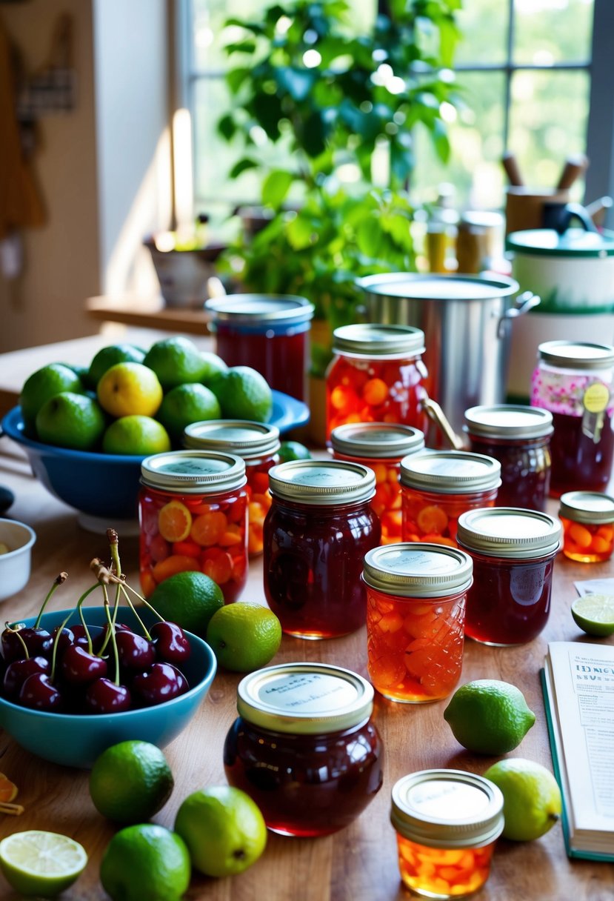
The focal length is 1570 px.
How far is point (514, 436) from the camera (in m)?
1.32
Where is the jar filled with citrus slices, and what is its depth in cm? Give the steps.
Pixel: (195, 519)
Edge pixels: (186, 450), (227, 602)
Apparent size = sqrt((227 - 186)^2 + (602 - 450)^2) = 157 px
Physical size ≈ 11.7 cm
Depth = focal length * physical size / apparent size = 1570 * 11.7 / 157 = 117.0 cm
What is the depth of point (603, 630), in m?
1.17
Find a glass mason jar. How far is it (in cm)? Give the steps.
Pixel: (318, 546)
Edge pixels: (314, 638), (323, 461)
Apparent size = sqrt((323 - 314)^2 + (638 - 461)^2) = 177 px
Physical size ≈ 12.8 cm
Depth = focal length * physical size / apparent size = 1570 * 12.8 / 177 = 113.5 cm
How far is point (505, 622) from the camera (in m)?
1.15
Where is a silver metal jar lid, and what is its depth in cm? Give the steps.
Pixel: (305, 697)
Edge pixels: (237, 697), (372, 699)
Apparent size = sqrt((372 - 237)^2 + (699 - 697)^2) = 135 px
Physical size ≈ 7.8 cm
Depth = focal length * physical size / apparent size = 1570 * 7.8 / 135 = 90.7 cm
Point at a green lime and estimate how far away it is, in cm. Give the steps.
Pixel: (221, 830)
Edge pixels: (192, 793), (249, 866)
Apparent size = sqrt((249 - 192)^2 + (866 - 793)^2) = 93 px
Physical size ≈ 5.1 cm
Depth = focal length * physical size / apparent size = 1570 * 5.1 / 93 = 86.1 cm
